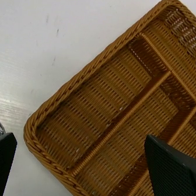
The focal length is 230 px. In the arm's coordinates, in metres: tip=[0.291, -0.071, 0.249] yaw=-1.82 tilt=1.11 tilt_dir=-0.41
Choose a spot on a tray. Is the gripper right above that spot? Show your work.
Tray: at (147, 121)
Going straight down, the gripper lands at: (43, 147)
Error right in the image: about 0.195 m
Error up in the image: about 0.057 m
Image right, in the arm's axes = (cos(yaw), sin(yaw)) = (cos(-1.82), sin(-1.82)) = (-0.247, -0.969)
Image up, in the arm's axes = (-sin(yaw), cos(yaw)) = (0.969, -0.247)
Move = error right * image right + error up * image up = 0.195 * (-0.247, -0.969) + 0.057 * (0.969, -0.247) = (0.007, -0.203) m
Goal = tip + move = (0.291, -0.071) + (0.007, -0.203) = (0.298, -0.274) m
Distance to move = sqrt(0.007^2 + (-0.203)^2) = 0.203 m
Lined up (within 0.02 m)? 0.203 >= 0.02, so no
